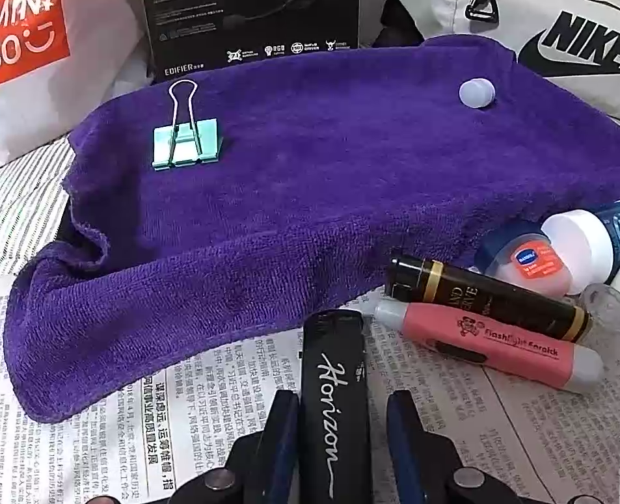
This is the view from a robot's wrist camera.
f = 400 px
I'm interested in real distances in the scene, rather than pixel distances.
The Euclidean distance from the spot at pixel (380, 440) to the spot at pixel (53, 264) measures 0.131 meters.
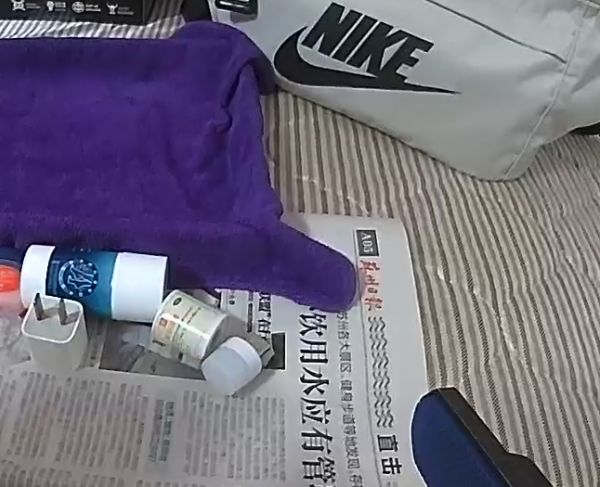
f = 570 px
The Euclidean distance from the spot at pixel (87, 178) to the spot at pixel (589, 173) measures 0.431 meters.
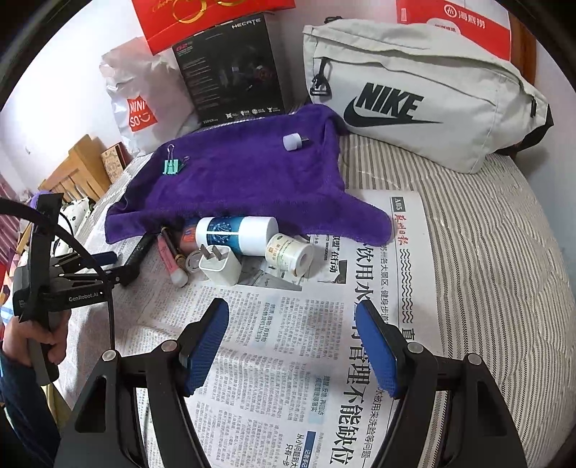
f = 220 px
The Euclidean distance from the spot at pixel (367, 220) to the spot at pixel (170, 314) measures 0.202 meters.
